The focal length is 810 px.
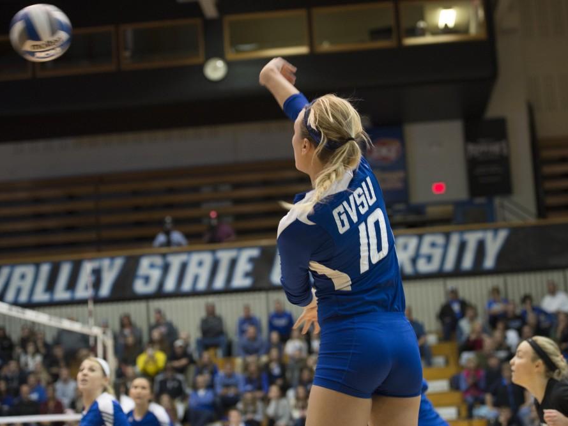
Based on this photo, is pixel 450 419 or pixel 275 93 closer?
pixel 275 93

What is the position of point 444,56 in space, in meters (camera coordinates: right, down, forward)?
(3.82, -3.73, 19.29)

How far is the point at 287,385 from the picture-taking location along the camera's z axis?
15594mm

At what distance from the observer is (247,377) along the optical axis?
16.0m

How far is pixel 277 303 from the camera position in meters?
17.8

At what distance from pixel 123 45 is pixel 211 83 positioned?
2391 millimetres

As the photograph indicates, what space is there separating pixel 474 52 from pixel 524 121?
3842mm

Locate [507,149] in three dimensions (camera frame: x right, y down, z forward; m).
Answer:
(6.12, -1.75, 22.17)

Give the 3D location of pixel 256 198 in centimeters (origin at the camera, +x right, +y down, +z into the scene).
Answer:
(-78, -40, 2305)

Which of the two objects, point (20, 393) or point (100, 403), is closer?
point (100, 403)

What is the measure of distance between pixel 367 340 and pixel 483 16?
1775 cm

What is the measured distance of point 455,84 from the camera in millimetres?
19479

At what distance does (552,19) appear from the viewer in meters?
23.2

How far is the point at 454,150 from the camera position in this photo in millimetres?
22398

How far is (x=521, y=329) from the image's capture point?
54.4ft

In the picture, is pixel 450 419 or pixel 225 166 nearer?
pixel 450 419

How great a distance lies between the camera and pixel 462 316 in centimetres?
1762

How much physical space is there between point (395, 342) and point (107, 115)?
18.5m

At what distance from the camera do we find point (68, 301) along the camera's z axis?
1859 cm

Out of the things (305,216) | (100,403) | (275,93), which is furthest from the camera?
(100,403)

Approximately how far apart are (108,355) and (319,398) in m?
8.92

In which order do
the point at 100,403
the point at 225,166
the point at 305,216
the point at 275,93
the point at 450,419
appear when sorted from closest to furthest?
the point at 305,216 → the point at 275,93 → the point at 100,403 → the point at 450,419 → the point at 225,166

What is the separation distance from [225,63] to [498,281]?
27.1ft
